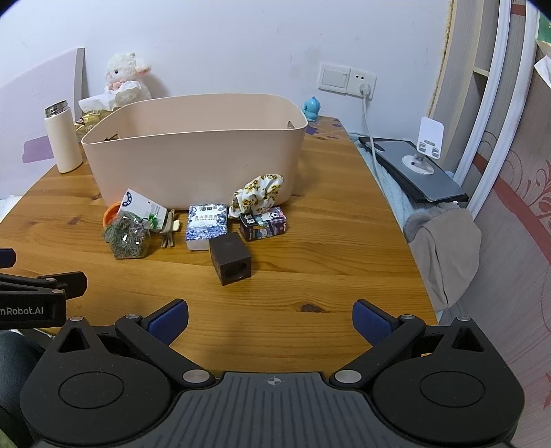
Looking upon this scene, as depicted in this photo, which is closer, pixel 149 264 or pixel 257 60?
pixel 149 264

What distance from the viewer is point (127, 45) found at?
0.52m

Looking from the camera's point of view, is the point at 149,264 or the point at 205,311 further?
the point at 149,264

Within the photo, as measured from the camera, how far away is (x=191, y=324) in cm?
22.1

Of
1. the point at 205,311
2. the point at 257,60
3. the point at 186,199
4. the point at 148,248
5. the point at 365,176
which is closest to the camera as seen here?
the point at 205,311

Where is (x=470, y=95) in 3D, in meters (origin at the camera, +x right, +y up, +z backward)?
(0.661, 0.494, -0.570)

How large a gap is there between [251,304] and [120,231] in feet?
0.56

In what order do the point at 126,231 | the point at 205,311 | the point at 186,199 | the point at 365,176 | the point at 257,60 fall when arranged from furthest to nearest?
1. the point at 257,60
2. the point at 365,176
3. the point at 186,199
4. the point at 126,231
5. the point at 205,311

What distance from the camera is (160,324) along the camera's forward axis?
0.319 feet

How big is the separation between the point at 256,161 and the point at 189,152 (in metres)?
0.08

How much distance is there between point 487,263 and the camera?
48.4 cm

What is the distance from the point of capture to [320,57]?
597 millimetres

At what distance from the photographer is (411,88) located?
2.085ft

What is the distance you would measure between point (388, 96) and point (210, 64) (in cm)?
55.6

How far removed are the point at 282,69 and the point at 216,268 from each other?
0.65m

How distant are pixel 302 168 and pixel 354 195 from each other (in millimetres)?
110

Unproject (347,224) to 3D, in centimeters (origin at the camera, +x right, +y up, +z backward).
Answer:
(10.1, 2.5, -34.5)

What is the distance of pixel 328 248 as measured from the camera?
308 millimetres

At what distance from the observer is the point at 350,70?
0.62 m

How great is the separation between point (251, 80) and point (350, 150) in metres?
0.38

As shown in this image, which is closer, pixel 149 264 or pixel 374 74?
pixel 149 264

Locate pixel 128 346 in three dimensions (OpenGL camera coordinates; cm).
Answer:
(-4.9, -3.5, -7.2)

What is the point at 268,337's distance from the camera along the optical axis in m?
0.22
